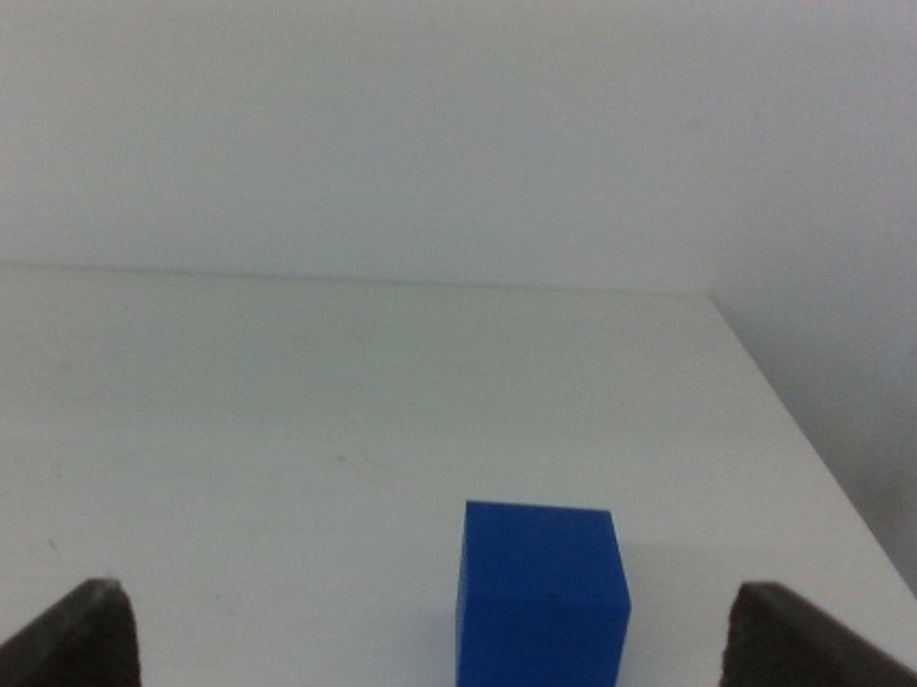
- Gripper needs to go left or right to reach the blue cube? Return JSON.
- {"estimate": "right"}
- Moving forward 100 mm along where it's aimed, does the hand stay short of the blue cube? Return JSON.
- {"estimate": true}
